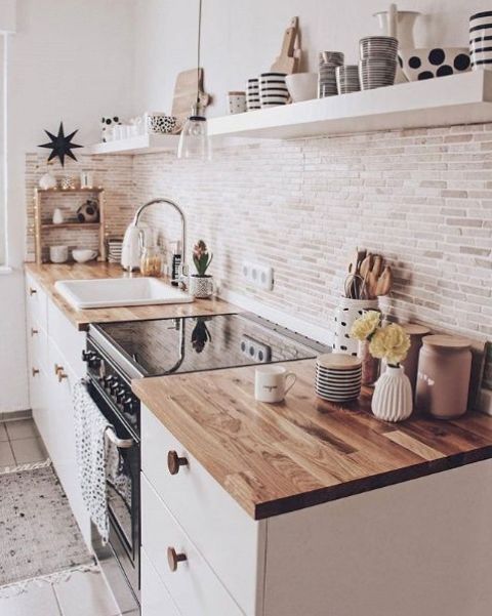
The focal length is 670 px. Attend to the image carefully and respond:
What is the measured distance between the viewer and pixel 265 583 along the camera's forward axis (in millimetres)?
1241

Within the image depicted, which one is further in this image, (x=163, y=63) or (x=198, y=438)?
(x=163, y=63)

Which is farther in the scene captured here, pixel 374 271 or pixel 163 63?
pixel 163 63

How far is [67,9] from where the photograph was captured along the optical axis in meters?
3.97

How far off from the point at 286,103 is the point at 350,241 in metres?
0.48

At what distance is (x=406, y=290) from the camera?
1923 mm

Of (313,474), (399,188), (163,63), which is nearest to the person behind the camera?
(313,474)

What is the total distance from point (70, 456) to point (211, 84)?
179cm

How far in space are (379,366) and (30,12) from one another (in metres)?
3.19

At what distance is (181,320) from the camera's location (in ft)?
8.79

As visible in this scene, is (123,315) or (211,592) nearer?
(211,592)

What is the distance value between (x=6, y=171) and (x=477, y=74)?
3343 millimetres

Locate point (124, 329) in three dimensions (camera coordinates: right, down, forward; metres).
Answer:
(-0.45, 0.08, 2.49)

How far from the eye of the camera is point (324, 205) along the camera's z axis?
230 centimetres

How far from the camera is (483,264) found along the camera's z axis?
166 cm

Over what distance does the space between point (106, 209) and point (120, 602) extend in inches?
103

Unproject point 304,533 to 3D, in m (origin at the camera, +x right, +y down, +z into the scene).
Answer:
(0.11, 0.42, 1.26)

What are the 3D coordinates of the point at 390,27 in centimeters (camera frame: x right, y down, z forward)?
(37, -72, 172)

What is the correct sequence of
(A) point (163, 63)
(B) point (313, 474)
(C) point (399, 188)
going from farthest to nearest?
(A) point (163, 63) > (C) point (399, 188) > (B) point (313, 474)

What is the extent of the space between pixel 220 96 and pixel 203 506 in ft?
6.81

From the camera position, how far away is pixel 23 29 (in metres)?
3.88

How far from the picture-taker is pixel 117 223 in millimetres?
4344

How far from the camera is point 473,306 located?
1.70 metres
